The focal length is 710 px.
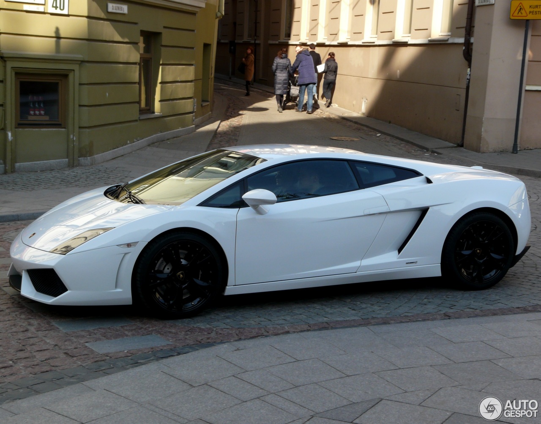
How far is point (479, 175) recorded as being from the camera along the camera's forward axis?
20.9 feet

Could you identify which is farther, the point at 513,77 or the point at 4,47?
the point at 513,77

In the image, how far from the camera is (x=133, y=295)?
16.9 ft

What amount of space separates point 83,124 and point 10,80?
1629mm

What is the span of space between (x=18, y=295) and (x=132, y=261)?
4.37 ft

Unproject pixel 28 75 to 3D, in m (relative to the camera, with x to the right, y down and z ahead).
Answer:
(-4.35, -2.44, 12.70)

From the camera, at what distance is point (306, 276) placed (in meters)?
5.63

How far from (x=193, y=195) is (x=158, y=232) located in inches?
20.1

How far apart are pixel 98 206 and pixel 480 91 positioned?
12510mm

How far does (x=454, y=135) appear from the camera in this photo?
17.7 meters

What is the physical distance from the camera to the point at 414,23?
65.2 feet

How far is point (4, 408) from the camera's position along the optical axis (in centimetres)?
366

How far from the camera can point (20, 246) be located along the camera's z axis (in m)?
5.45

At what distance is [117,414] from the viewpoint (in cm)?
359

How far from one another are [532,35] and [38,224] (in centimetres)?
1329

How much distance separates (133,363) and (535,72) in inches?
552

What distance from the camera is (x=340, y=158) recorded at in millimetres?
5973

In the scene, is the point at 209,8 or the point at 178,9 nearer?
the point at 178,9

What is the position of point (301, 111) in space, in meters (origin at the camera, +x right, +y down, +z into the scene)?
(1.06, -3.43, 24.11)

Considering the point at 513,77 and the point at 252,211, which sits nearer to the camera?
the point at 252,211

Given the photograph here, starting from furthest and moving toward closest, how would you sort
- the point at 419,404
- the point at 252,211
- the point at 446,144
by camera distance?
the point at 446,144 > the point at 252,211 > the point at 419,404

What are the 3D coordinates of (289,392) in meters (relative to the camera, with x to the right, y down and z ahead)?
(0.10, 0.99, 3.87)

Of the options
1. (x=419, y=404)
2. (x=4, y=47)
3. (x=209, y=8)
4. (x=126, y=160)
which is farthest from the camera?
(x=209, y=8)
